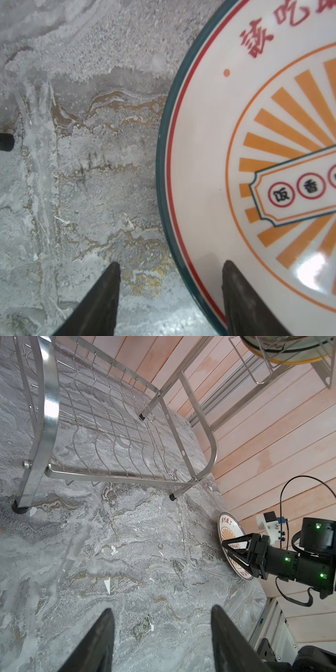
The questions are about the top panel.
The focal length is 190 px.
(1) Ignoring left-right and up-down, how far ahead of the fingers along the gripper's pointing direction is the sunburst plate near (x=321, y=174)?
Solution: 2.3cm
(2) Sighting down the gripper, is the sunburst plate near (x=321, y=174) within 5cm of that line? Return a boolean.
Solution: false
